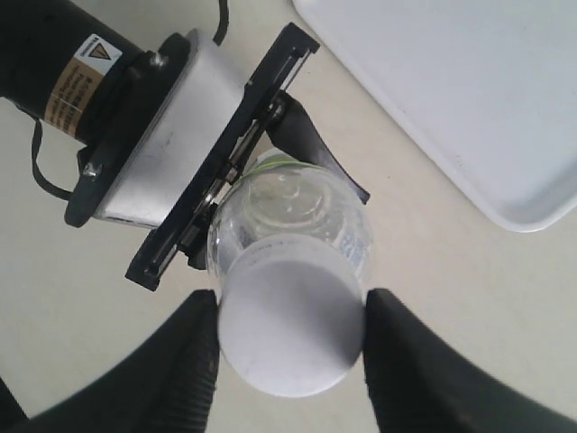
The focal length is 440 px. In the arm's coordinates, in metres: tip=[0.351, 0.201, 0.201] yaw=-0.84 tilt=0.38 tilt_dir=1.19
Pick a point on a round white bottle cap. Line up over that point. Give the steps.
Round white bottle cap: at (290, 329)
Spot straight below the gripper: (292, 322)
Offset right in the image ≈ 0.001 m
Offset up in the image ≈ 0.001 m
Image right, in the arm's axes = (cos(yaw), sin(yaw)) = (cos(-0.84), sin(-0.84)) = (0.667, -0.745)
Image up, in the arm's axes = (-sin(yaw), cos(yaw)) = (0.745, 0.667)
Move = offset right · image right + offset up · image up = 0.001 · (0.667, -0.745) + 0.001 · (0.745, 0.667) = (0.001, 0.000) m
Target = tip + move = (0.351, 0.201) + (0.001, 0.000) = (0.352, 0.201) m
Length of the move = √(0.001² + 0.000²) = 0.001 m
Lined up before moving (within 0.02 m)? 0.001 < 0.02, so yes
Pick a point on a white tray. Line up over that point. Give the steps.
White tray: at (469, 100)
Spot straight below the gripper: (292, 322)
Offset right in the image ≈ 0.096 m
Offset up in the image ≈ 0.103 m
Image right, in the arm's axes = (cos(yaw), sin(yaw)) = (cos(-0.84), sin(-0.84)) = (0.667, -0.745)
Image up, in the arm's axes = (-sin(yaw), cos(yaw)) = (0.745, 0.667)
Move = offset right · image right + offset up · image up = 0.096 · (0.667, -0.745) + 0.103 · (0.745, 0.667) = (0.141, -0.003) m
Target = tip + move = (0.351, 0.201) + (0.141, -0.003) = (0.492, 0.198) m
Length of the move = √(0.141² + (-0.003)²) = 0.141 m
Lined up before moving (within 0.02 m)? 0.141 ≥ 0.02, so no
